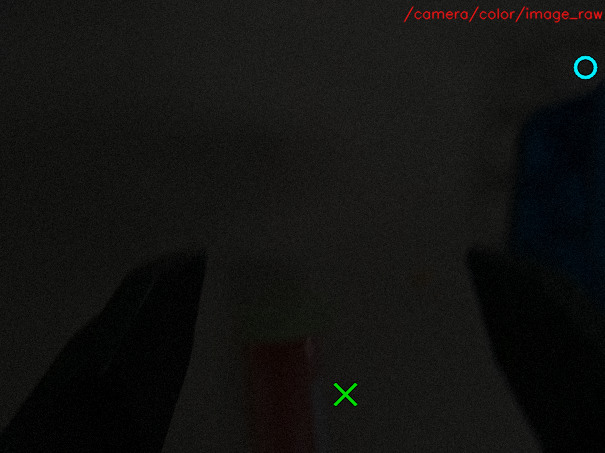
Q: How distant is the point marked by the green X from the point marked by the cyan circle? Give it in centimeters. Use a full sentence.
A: The estimated distance from the point marked by the green X to the point marked by the cyan circle is 23.3 cm.
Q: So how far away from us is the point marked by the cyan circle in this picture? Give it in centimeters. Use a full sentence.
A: The camera's distance to the point marked by the cyan circle comes out to 21.7 cm.
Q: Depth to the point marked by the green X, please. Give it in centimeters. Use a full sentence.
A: In camera coordinates, the point marked by the green X has a depth of 15.9 cm.
